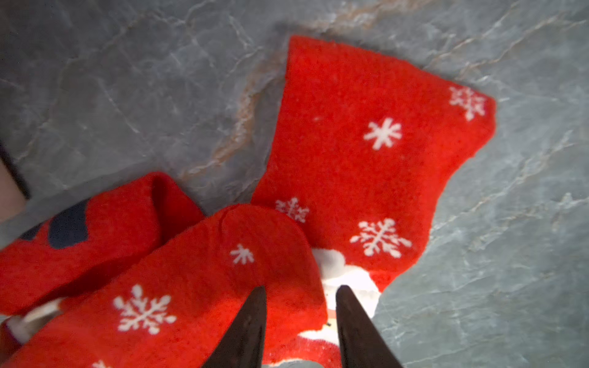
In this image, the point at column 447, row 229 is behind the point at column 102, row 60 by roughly 3 centimeters.
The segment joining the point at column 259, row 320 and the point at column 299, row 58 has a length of 9 centimeters.
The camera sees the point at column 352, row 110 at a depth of 7 centimeters.
